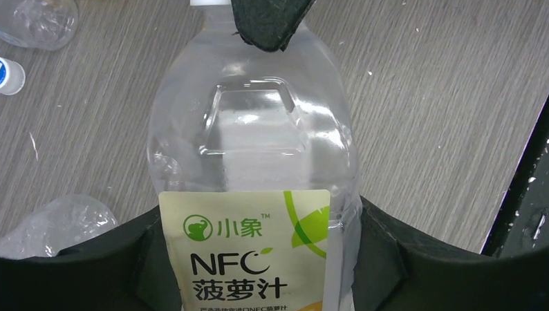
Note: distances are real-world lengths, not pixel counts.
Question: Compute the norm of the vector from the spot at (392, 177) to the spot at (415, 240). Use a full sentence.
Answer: The spot at (392, 177) and the spot at (415, 240) sit about 156 millimeters from each other.

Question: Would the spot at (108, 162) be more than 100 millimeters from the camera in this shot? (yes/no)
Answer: yes

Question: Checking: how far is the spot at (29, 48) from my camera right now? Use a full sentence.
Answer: Along the camera's viewing axis, the spot at (29, 48) is 264 millimeters out.

